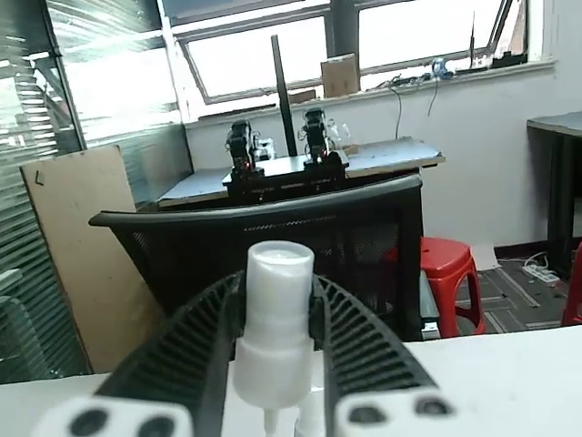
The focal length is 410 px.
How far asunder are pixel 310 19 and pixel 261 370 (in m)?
2.114

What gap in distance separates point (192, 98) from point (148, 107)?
2.275ft

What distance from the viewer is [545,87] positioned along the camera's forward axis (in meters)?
1.927

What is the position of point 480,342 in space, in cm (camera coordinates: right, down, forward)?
(21.7, 14.8, 49.3)

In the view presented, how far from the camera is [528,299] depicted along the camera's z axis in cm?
177.8

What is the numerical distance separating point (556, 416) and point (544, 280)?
176.4cm

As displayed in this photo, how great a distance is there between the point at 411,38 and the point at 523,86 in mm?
568

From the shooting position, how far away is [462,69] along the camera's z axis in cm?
201.2

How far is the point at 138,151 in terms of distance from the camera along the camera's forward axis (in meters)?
1.352

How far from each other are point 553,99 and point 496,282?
2.965ft

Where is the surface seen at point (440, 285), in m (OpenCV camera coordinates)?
(0.441, 0.207, 1.286)

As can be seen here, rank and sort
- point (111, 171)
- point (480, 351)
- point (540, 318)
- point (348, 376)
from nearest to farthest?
point (348, 376) → point (480, 351) → point (111, 171) → point (540, 318)

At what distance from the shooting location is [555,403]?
39.0 cm

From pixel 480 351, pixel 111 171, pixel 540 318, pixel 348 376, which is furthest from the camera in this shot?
pixel 540 318

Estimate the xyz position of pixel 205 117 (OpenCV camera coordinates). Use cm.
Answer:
(-47.9, -51.7, 210.0)

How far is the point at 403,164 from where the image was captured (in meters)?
1.557

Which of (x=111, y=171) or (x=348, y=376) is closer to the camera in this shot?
(x=348, y=376)

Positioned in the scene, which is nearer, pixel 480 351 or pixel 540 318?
pixel 480 351

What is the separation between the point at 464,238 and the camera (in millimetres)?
2152

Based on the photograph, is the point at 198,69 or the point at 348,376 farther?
the point at 198,69

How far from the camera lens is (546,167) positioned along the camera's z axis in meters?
2.022

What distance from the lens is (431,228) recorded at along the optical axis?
2.162m

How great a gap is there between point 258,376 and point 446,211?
2.141 meters
